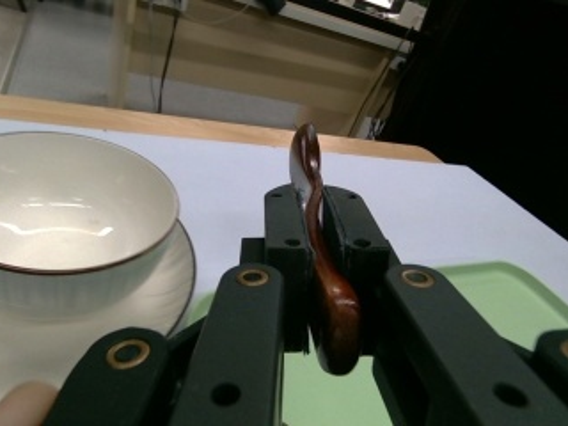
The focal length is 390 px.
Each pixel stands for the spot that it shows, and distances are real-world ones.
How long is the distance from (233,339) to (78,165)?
21.8 cm

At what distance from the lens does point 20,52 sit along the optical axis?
206.7cm

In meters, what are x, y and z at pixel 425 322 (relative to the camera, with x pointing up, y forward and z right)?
(-0.018, 0.064, 0.023)

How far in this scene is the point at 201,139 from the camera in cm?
44.7

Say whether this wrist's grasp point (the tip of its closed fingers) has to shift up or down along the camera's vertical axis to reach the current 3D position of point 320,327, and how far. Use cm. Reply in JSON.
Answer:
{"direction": "down", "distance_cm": 2.3}

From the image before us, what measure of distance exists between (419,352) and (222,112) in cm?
176.8

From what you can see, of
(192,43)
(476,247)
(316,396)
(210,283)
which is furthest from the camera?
(192,43)

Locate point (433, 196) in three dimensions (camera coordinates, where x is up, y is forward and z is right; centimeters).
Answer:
(2.3, 53.4, 20.5)

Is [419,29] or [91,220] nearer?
[91,220]

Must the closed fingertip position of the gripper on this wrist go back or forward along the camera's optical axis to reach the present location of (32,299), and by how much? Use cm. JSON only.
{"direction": "forward", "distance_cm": 4.4}

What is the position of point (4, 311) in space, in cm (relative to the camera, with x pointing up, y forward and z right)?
(-4.4, 16.5, -12.4)

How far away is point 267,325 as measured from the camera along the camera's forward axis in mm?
62

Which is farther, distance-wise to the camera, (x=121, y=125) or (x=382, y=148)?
(x=382, y=148)

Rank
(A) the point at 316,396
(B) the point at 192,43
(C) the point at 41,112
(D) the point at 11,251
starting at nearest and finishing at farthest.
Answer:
(D) the point at 11,251 → (A) the point at 316,396 → (C) the point at 41,112 → (B) the point at 192,43

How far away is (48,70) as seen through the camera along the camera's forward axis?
6.547 ft

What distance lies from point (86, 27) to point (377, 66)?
213.5cm

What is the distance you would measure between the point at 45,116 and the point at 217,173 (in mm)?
197

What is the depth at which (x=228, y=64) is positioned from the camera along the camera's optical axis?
61.05 inches

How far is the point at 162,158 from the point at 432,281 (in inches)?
13.95

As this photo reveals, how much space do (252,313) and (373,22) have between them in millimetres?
1610

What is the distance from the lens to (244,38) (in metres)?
1.50

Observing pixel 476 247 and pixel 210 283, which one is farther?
pixel 476 247

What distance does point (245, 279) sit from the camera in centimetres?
7.7

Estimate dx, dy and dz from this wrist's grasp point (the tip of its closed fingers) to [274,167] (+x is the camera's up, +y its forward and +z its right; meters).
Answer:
(0.055, 0.337, -0.018)

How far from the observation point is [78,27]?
8.631 feet

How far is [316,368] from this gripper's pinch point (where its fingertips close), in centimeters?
16.4

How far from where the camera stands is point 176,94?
1590 millimetres
